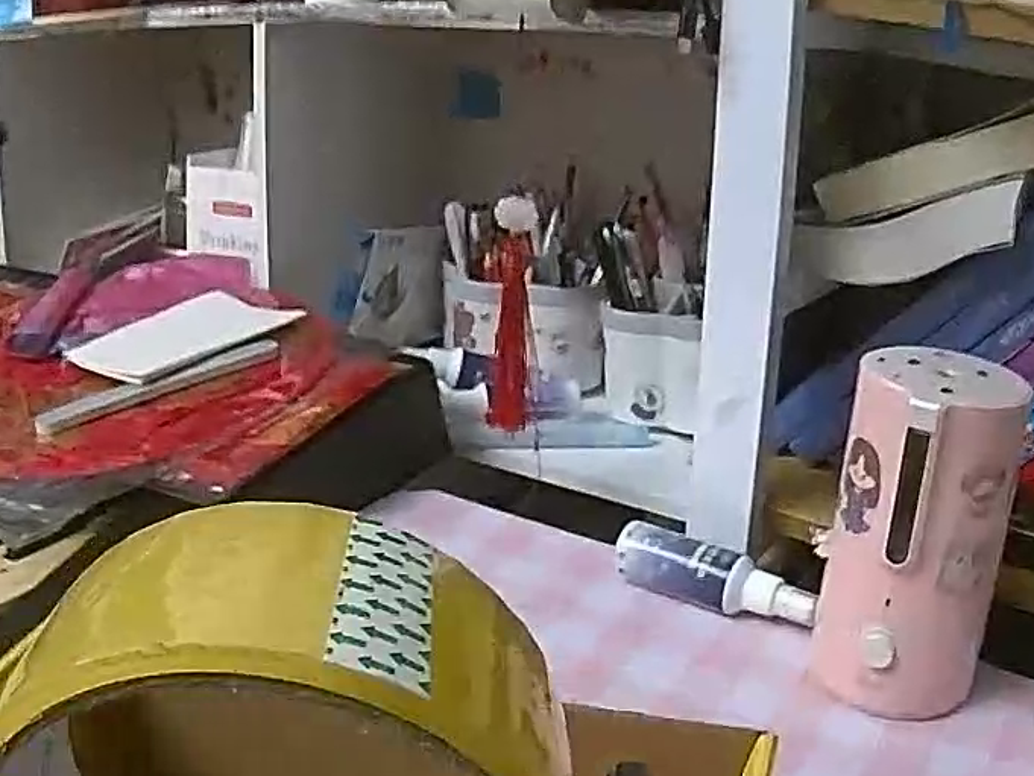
Q: Which is horizontally closer to the image's right edge, the tape roll or the small spray bottle at (709, 567)?
A: The small spray bottle.
Q: Printed on a clear overhead transparency and flipped over, which side of the tape roll would the small spray bottle at (709, 567) show up on, left or right?
A: Left.
Q: Would cropping away the right half of this picture keep the pink cylinder at (922, 542) in view?
A: No.
Q: A gripper starting at the camera moves straight at a fixed speed. Which of the small spray bottle at (709, 567) or the tape roll takes more time to reach?
A: The small spray bottle.
Q: In a re-render with exponential distance fog, which would show weaker contrast, the small spray bottle at (709, 567) or the tape roll?
A: The small spray bottle.
